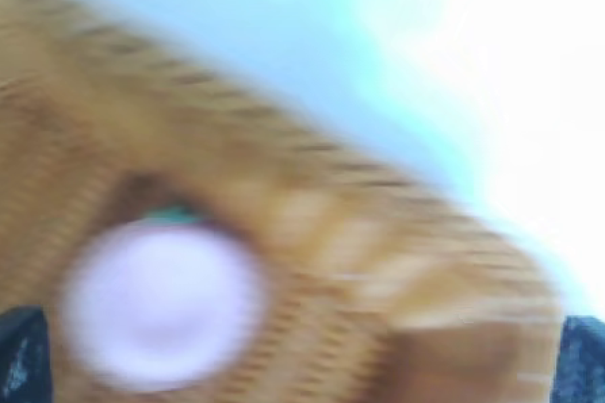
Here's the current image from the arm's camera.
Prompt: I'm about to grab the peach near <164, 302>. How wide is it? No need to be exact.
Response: about 68 millimetres

